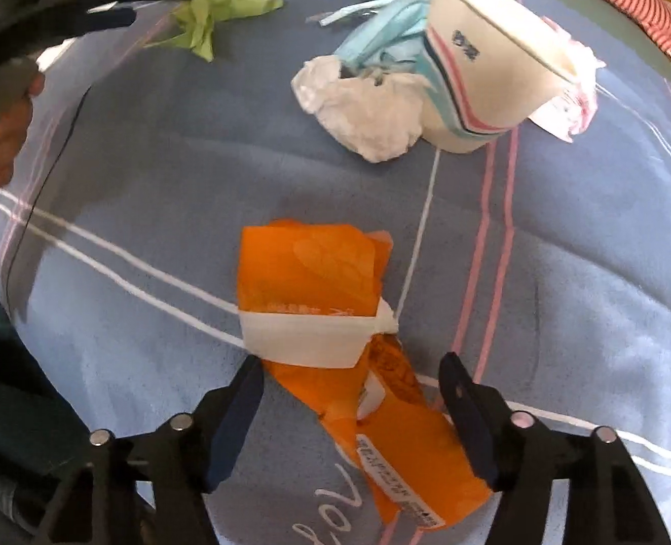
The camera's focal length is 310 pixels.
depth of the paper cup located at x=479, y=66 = 100 mm
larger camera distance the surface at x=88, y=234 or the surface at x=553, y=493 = The surface at x=88, y=234
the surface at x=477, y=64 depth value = 99 mm
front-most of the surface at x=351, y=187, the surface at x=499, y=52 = The surface at x=499, y=52
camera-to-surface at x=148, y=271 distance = 143 mm
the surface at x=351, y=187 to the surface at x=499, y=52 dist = 95 mm
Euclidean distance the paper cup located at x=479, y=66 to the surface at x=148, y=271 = 185 mm
